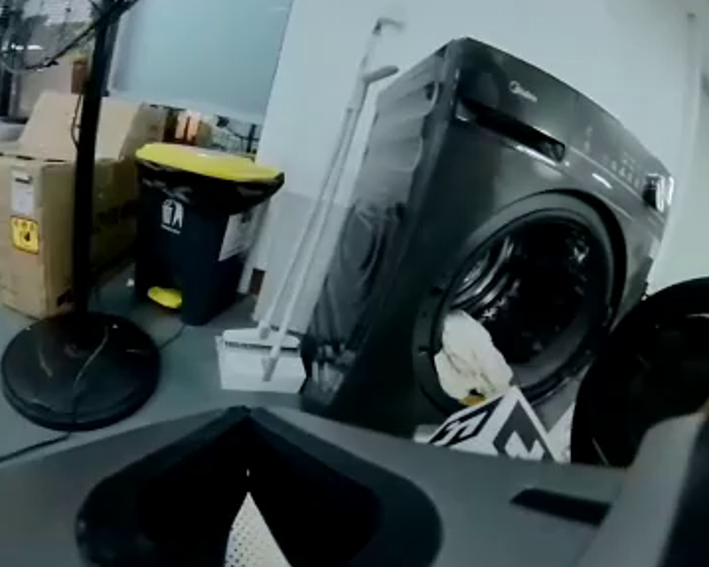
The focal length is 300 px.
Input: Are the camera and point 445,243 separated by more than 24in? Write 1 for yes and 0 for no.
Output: 0
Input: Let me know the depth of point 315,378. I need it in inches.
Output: The camera is 29.6in from point 315,378.
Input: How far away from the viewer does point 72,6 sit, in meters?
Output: About 0.696m.
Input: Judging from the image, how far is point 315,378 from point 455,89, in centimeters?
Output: Around 66.7cm, point to point.
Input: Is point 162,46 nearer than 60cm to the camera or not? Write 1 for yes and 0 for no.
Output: 0
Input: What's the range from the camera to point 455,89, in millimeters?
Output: It's about 380mm away.
